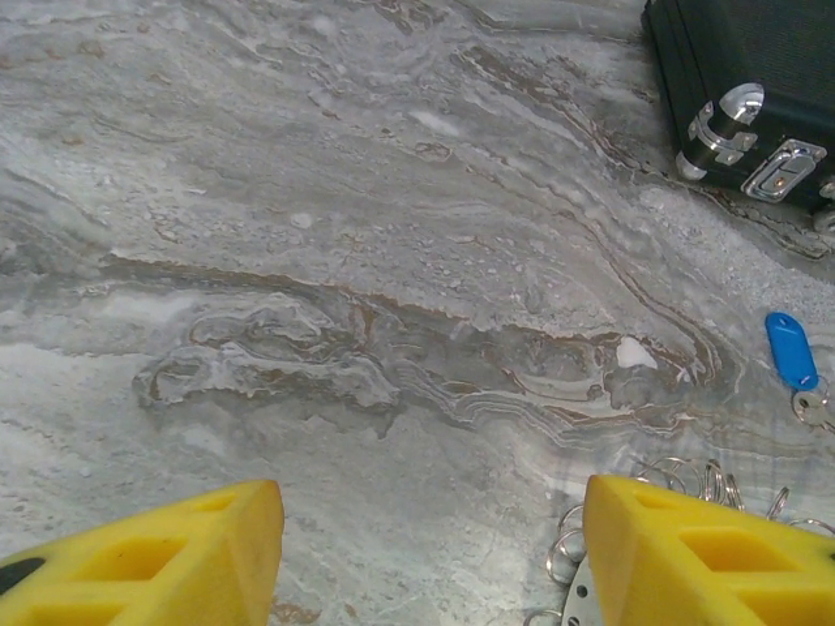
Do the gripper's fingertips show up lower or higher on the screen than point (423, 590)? Higher.
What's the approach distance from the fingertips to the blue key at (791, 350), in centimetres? 17.2 cm.
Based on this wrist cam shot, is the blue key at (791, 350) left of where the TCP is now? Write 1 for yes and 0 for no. 0
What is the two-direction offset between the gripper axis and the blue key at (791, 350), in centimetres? 19.6 cm right and 6.4 cm down.
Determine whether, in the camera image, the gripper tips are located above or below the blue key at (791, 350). Below.
